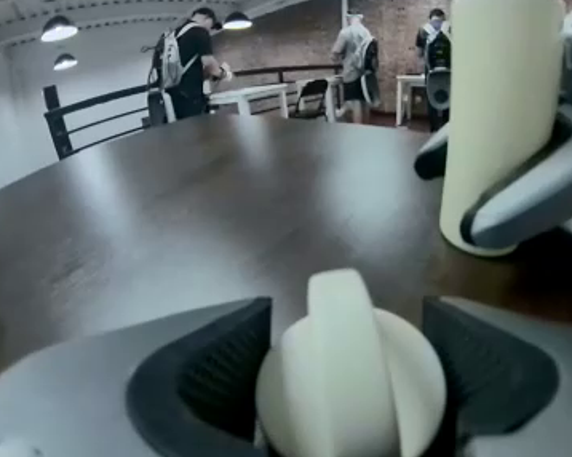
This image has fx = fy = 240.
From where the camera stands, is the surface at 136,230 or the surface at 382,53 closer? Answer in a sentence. The surface at 136,230 and the surface at 382,53 differ in depth, and the closer of them is the surface at 136,230.
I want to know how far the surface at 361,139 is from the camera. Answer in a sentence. From the lens, the surface at 361,139 is about 0.35 m away.
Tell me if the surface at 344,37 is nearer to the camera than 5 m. yep
